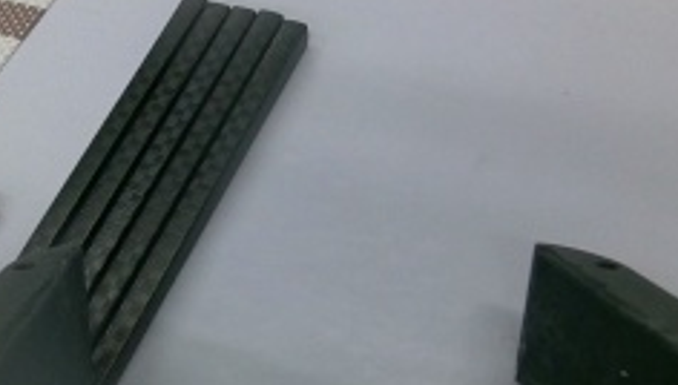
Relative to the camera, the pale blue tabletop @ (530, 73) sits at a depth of 5.7 inches.
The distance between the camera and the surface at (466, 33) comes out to 5.9 inches.
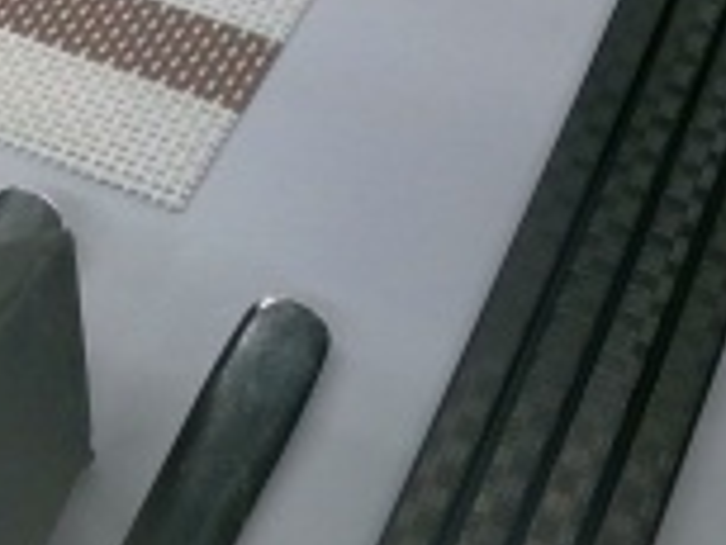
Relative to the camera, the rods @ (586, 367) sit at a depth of 4.0 inches.
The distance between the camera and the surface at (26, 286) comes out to 3.1 inches.
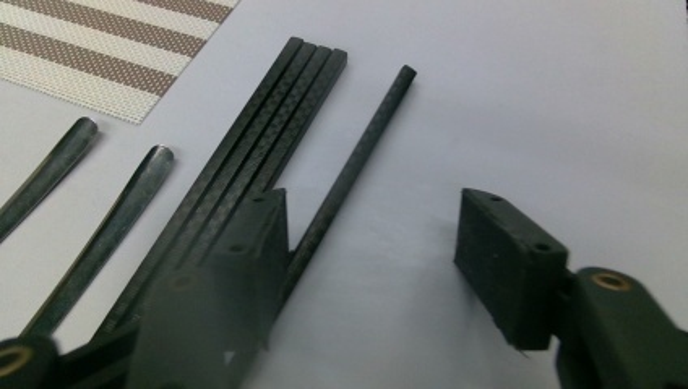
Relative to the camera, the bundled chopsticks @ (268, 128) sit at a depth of 4.9 inches.
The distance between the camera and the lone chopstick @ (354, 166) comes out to 4.7 inches.
